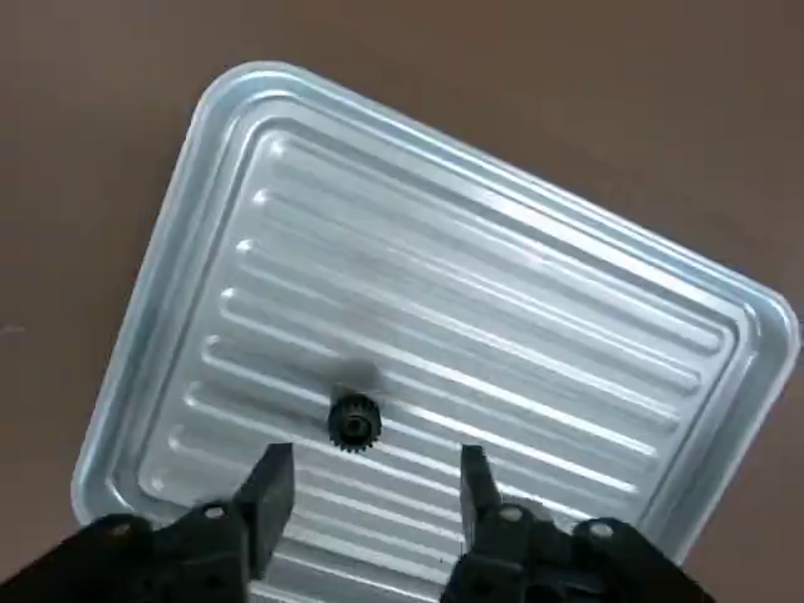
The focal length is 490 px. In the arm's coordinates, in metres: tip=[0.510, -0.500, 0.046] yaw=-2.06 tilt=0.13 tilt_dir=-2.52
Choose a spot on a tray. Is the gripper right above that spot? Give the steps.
Tray: pixel (250, 113)
Where the gripper would land: (373, 420)
Offset right in the picture ≈ -0.042 m
Offset up in the picture ≈ 0.115 m
Picture right, in the arm's axes = (cos(yaw), sin(yaw)) = (cos(-2.06), sin(-2.06)) = (-0.470, -0.883)
Picture up, in the arm's axes = (-sin(yaw), cos(yaw)) = (0.883, -0.470)
Move = offset right · picture right + offset up · picture up = -0.042 · (-0.470, -0.883) + 0.115 · (0.883, -0.470) = (0.121, -0.017) m
Target = tip + move = (0.510, -0.500) + (0.121, -0.017) = (0.631, -0.517) m
Length of the move = √(0.121² + (-0.017)²) = 0.122 m
Lined up (within 0.02 m)? 0.122 ≥ 0.02, so no
